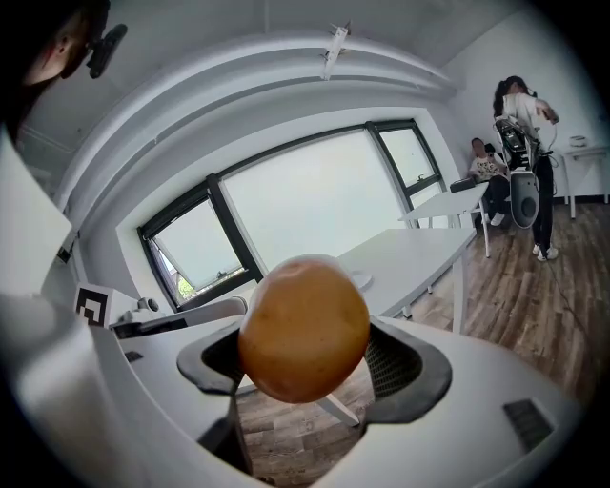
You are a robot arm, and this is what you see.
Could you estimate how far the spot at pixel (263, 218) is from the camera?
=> approximately 116.0 cm
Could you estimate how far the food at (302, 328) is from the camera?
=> approximately 6.5 cm
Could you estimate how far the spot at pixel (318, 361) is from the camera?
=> approximately 6.1 cm
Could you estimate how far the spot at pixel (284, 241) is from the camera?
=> approximately 119.8 cm
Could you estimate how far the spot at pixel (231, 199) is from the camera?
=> approximately 108.8 cm
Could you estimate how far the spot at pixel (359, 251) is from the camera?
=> approximately 80.6 cm
